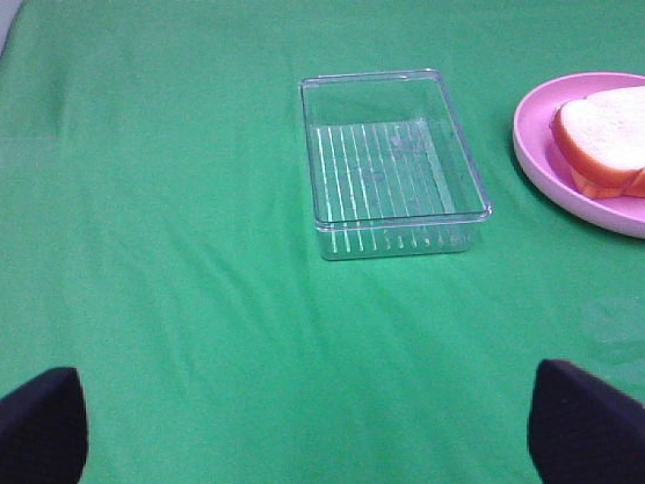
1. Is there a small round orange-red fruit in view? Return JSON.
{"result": false}
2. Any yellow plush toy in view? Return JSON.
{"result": false}
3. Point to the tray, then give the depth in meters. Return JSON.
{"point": [390, 161], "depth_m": 0.535}
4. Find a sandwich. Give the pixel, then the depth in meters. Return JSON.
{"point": [630, 138], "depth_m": 0.495}
